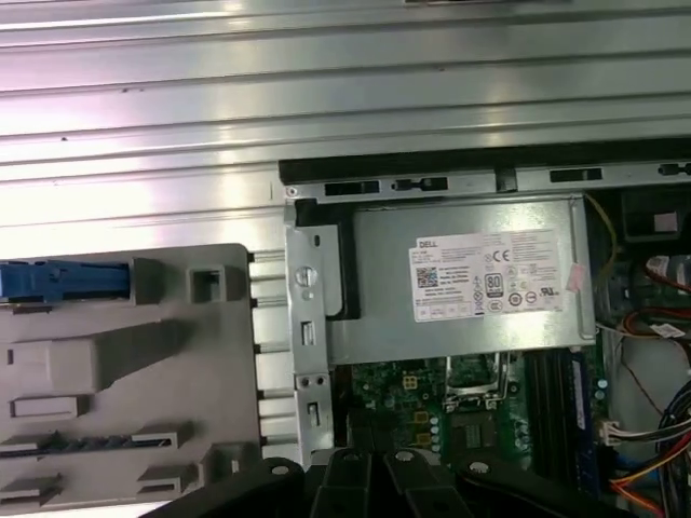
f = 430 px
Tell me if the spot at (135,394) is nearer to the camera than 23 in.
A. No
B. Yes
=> B
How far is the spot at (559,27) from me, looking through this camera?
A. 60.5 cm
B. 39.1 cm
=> B
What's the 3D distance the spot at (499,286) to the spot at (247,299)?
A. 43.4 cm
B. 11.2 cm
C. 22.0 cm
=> C
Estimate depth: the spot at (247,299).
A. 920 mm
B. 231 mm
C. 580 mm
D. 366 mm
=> D
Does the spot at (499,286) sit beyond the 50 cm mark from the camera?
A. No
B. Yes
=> A
